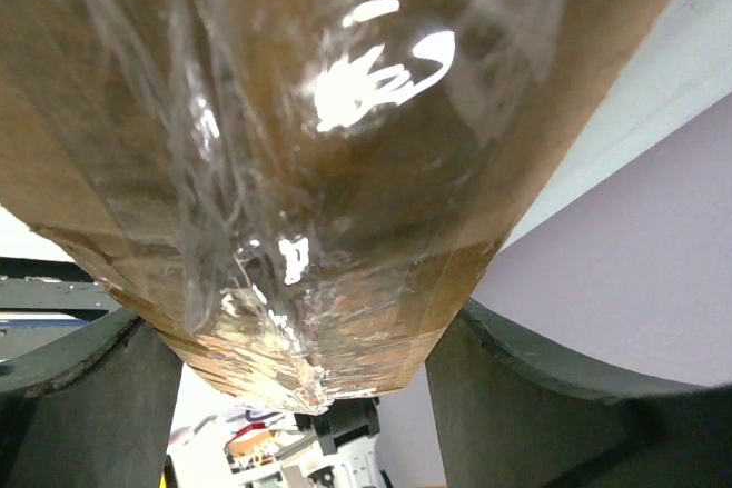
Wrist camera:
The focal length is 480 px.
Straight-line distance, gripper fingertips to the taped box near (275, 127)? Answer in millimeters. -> Approx. 104 millimeters.
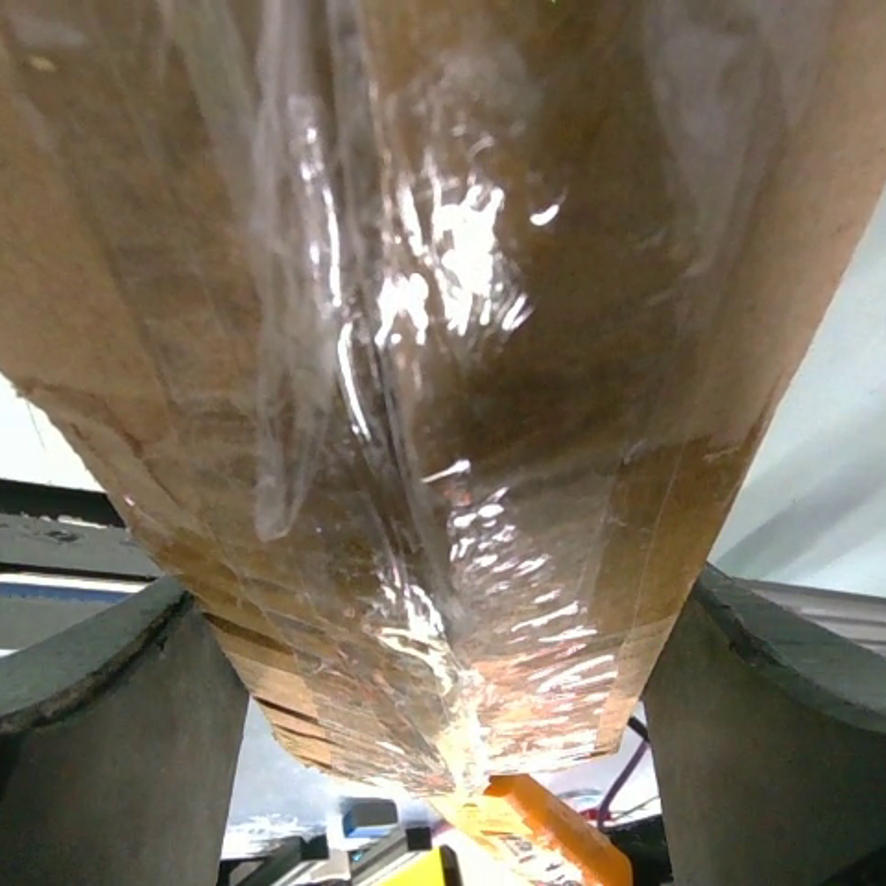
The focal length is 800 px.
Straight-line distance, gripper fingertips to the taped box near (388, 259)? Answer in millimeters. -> Approx. 103 millimeters.
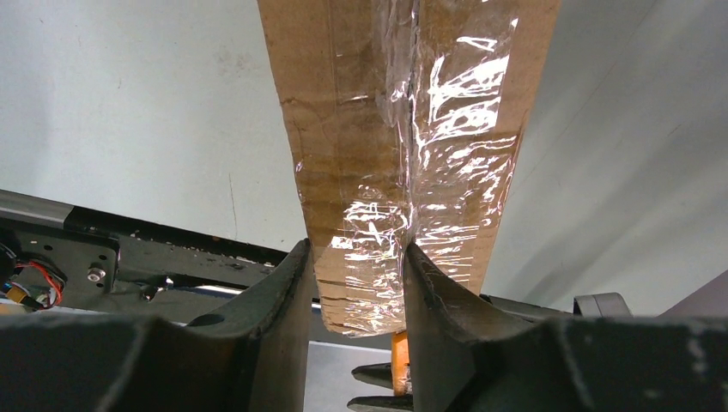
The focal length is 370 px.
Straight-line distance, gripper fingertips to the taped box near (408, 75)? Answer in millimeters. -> Approx. 74 millimeters.
